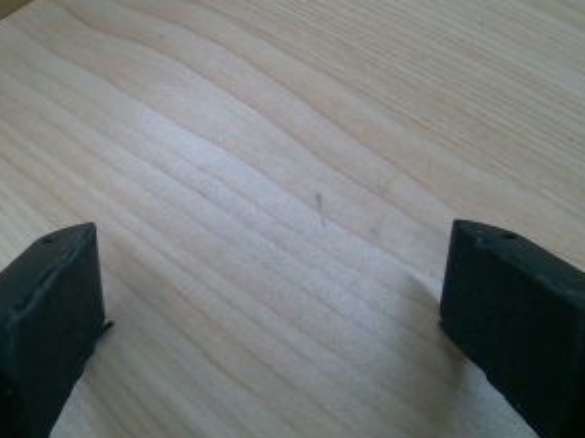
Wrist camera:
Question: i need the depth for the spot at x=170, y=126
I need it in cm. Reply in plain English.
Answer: The spot at x=170, y=126 lies at roughly 12.4 centimetres from the camera.

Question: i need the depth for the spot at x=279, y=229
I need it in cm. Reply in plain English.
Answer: The spot at x=279, y=229 lies at roughly 11.2 centimetres from the camera.

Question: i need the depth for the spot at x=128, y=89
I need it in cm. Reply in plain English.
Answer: The spot at x=128, y=89 lies at roughly 12.9 centimetres from the camera.

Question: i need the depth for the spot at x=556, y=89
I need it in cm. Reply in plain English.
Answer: The spot at x=556, y=89 lies at roughly 14.6 centimetres from the camera.

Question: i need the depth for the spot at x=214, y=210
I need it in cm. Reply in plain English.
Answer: The spot at x=214, y=210 lies at roughly 11.2 centimetres from the camera.

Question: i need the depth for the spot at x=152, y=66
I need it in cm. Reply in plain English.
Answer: The spot at x=152, y=66 lies at roughly 13.4 centimetres from the camera.

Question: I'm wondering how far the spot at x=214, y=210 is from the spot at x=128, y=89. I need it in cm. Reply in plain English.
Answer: The distance from the spot at x=128, y=89 to the spot at x=214, y=210 is 4.9 centimetres.

